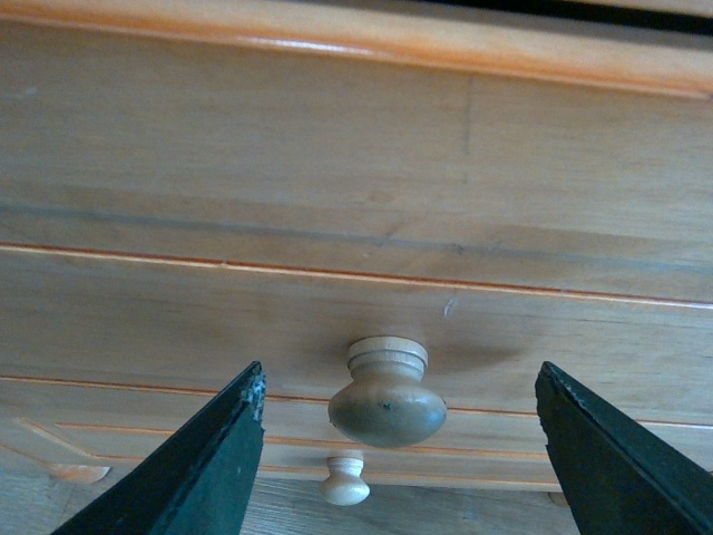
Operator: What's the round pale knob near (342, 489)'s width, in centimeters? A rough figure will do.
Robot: 2
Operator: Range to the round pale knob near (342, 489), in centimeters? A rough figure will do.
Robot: 21
